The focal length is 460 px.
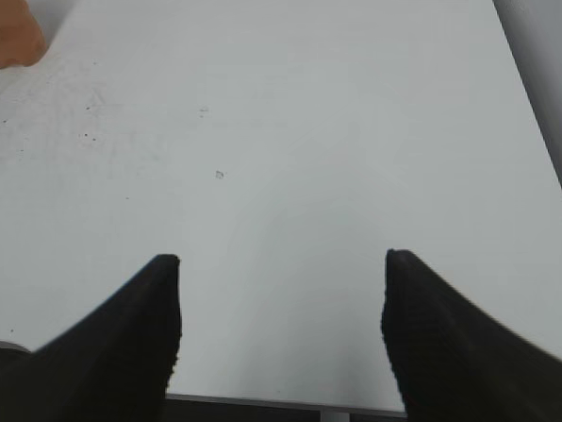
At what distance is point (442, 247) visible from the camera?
0.380 m

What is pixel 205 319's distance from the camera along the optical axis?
13.23 inches

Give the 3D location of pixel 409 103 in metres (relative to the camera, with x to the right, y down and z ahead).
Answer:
(0.134, -0.112, 0.475)

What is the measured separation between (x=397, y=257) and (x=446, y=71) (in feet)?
1.499

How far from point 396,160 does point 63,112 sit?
317 millimetres

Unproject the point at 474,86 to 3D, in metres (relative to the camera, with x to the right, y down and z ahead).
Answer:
(0.210, -0.135, 0.495)

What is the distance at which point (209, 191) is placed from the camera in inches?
15.73

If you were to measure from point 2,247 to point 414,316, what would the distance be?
0.353m

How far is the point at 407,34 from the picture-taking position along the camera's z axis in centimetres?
54.2

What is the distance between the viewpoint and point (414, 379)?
10.1 cm

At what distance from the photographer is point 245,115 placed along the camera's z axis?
453mm

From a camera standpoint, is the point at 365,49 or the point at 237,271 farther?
the point at 365,49

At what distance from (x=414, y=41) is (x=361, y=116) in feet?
0.489

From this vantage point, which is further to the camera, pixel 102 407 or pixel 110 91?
pixel 110 91

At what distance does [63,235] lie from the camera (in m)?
0.368

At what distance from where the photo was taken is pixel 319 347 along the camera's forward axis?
1.079ft

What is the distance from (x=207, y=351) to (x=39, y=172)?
8.54 inches

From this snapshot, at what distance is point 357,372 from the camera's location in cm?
32.1

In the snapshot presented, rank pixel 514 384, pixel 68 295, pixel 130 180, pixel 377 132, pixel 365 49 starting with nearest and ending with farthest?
pixel 514 384 < pixel 68 295 < pixel 130 180 < pixel 377 132 < pixel 365 49

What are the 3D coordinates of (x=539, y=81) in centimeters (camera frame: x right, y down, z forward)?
(30.1, -15.0, 53.1)

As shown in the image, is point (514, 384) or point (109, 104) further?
point (109, 104)

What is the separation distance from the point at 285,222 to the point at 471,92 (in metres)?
0.263

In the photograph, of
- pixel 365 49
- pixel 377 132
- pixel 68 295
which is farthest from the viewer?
pixel 365 49
